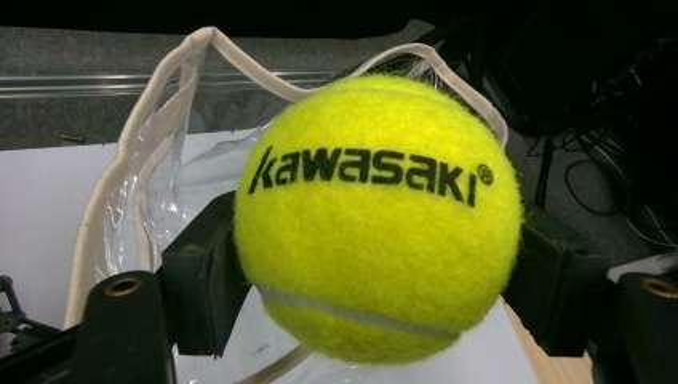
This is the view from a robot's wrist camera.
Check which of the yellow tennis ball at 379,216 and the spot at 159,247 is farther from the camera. The spot at 159,247 sits farther back.
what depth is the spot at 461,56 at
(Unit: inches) The camera is 56.0 inches from the spot at 461,56.
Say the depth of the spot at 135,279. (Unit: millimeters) Roughly 65 millimeters from the viewpoint.
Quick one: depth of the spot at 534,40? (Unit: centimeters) Depth: 132.1 centimeters.
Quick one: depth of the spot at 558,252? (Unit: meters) Roughly 0.070 meters from the viewpoint.
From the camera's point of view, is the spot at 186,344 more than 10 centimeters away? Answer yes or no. No
